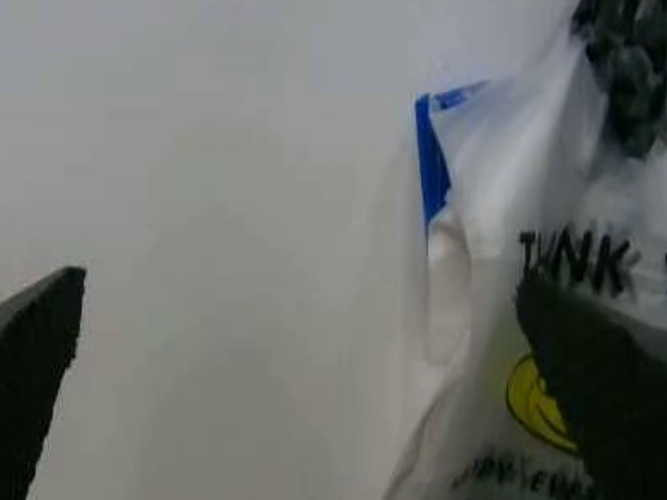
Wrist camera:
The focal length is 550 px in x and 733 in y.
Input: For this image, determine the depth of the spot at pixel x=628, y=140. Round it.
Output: 17 inches
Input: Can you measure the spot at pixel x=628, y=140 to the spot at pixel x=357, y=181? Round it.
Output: 8 inches
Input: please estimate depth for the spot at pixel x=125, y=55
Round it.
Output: 15 inches
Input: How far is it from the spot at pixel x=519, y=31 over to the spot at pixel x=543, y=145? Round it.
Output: 4 inches
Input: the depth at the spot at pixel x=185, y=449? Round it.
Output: 17 inches
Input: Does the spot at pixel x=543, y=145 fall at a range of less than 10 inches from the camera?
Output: No
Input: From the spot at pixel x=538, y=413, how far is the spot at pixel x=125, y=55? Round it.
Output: 15 inches
